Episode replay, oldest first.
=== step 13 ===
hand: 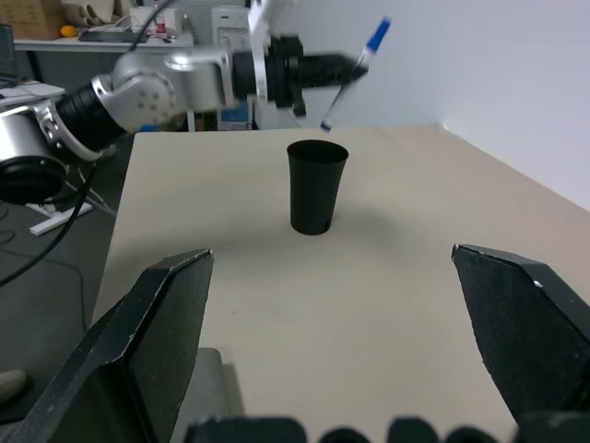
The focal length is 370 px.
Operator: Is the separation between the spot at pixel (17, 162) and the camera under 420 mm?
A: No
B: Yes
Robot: B
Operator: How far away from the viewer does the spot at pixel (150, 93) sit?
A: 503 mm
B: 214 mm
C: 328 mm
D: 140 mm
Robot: C
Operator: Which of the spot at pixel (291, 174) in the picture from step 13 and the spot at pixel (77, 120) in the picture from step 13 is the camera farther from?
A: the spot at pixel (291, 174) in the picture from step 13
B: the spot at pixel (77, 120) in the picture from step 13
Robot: A
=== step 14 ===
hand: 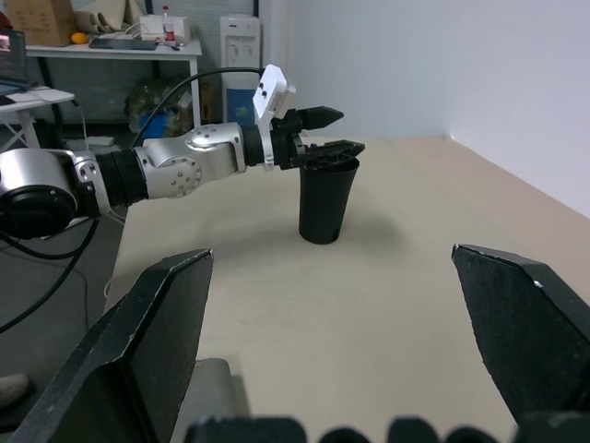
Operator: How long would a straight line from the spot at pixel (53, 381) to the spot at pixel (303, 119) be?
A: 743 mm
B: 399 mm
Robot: B
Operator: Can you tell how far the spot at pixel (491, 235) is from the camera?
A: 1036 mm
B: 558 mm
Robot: B
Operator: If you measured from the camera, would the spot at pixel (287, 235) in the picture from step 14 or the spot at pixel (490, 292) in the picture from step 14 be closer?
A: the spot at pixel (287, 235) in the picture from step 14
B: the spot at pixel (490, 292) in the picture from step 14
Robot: B
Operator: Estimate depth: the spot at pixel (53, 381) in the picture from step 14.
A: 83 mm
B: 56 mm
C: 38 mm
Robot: B
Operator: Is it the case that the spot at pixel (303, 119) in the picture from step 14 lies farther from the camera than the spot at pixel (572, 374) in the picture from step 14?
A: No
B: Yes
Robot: B
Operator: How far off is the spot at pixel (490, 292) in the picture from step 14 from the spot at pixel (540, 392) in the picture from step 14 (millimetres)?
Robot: 22 mm.
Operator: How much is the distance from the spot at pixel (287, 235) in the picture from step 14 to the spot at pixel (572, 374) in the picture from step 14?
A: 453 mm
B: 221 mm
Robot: A
